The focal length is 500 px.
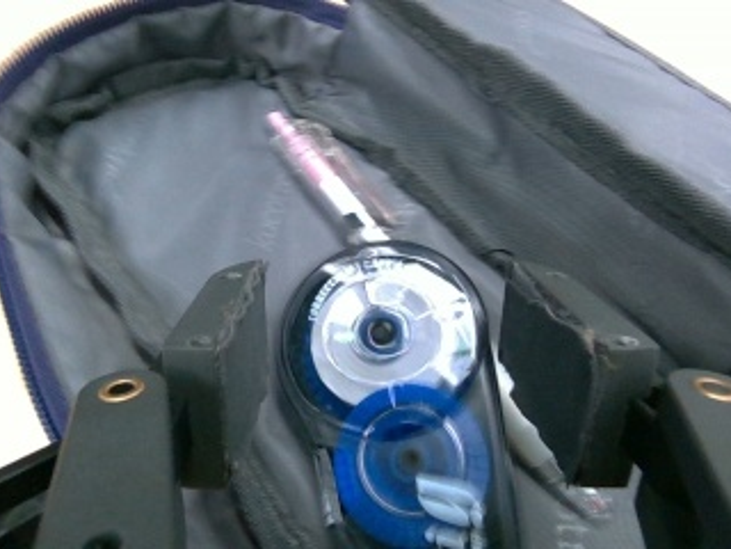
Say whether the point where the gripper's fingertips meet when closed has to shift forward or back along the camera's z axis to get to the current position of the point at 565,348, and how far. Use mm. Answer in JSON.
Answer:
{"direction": "back", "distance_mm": 34}

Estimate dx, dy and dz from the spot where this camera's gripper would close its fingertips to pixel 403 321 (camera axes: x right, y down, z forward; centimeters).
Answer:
(0.4, 0.2, 0.2)

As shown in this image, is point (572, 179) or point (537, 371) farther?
point (572, 179)

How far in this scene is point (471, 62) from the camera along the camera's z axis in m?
0.136

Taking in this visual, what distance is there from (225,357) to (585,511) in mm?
93

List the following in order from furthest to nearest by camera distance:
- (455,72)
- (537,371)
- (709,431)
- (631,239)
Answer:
(455,72)
(631,239)
(537,371)
(709,431)

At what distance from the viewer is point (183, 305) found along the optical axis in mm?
122

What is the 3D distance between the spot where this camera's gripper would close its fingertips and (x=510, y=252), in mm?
50

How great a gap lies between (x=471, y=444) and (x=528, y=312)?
0.030m

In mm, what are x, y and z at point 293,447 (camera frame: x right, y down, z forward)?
(-17, 41, 116)

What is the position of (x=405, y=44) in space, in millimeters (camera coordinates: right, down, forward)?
(12, -70, 151)

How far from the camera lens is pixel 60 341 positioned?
98mm

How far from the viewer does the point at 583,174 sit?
123mm

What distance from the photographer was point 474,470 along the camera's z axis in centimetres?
10.2

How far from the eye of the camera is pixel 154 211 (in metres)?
0.140

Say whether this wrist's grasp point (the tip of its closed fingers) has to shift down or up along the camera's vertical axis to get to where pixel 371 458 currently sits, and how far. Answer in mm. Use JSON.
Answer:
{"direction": "down", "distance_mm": 31}

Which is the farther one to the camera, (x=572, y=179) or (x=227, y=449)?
(x=572, y=179)

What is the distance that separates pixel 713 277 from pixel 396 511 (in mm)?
84

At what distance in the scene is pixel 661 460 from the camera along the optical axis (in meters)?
0.066

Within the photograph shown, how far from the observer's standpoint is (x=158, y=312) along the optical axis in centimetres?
11.9

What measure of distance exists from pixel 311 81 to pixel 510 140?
0.260 ft

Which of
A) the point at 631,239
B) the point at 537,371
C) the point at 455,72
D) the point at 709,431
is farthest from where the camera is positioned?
the point at 455,72

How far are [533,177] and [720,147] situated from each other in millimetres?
48

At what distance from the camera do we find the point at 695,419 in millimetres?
62

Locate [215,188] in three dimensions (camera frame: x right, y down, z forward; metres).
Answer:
(-0.047, -0.027, 0.153)

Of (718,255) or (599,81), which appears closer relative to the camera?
(718,255)

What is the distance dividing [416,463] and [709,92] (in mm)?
159
